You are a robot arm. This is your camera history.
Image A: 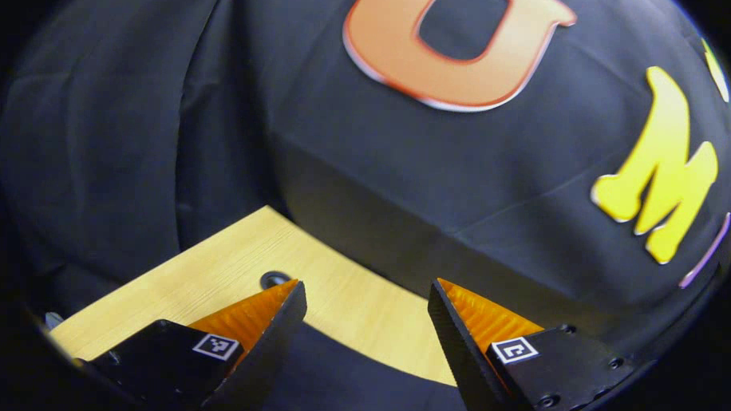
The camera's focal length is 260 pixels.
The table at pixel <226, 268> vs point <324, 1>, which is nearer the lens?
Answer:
point <324, 1>
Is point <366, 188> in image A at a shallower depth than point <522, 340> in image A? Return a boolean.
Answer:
False
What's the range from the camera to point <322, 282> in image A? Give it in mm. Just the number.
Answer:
454
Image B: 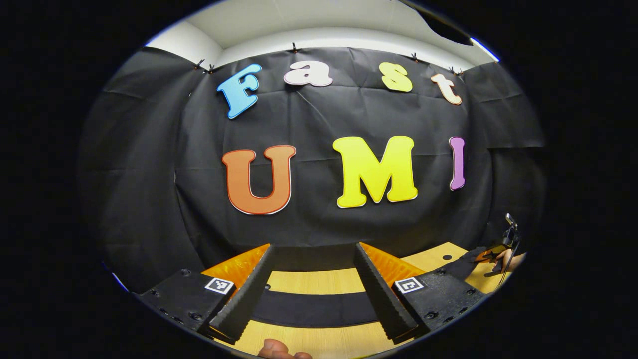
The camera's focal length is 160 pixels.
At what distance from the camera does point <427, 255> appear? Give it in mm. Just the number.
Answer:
602
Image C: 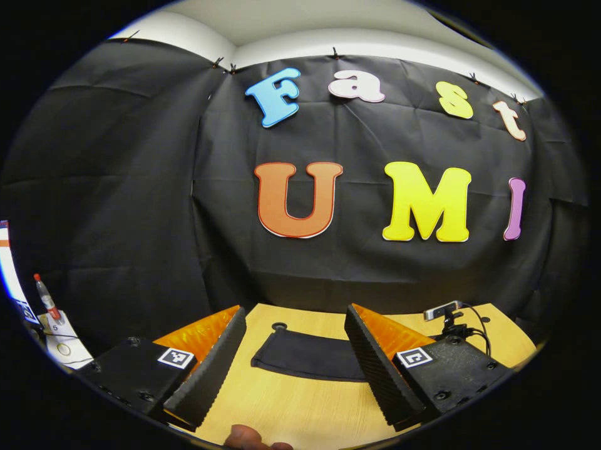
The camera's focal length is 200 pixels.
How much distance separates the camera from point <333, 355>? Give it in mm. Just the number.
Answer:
487
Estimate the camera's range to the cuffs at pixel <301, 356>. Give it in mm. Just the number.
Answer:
483
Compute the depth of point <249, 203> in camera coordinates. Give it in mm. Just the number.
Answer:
748
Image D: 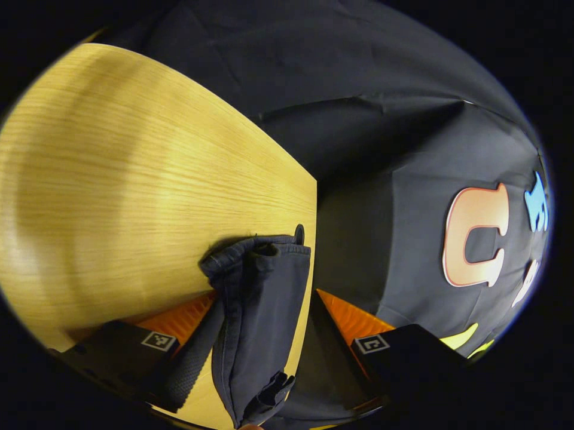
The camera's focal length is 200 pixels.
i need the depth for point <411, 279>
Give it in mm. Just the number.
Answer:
355
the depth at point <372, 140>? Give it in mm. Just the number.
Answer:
430
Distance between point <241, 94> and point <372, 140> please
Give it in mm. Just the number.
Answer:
388
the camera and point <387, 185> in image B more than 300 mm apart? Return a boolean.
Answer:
True
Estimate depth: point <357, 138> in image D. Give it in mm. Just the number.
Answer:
449
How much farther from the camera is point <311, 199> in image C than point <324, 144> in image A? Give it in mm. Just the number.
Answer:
320
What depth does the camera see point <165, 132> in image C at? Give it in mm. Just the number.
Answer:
587
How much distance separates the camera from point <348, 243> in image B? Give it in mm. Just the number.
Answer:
600
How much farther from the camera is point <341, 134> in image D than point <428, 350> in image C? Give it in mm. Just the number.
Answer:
408
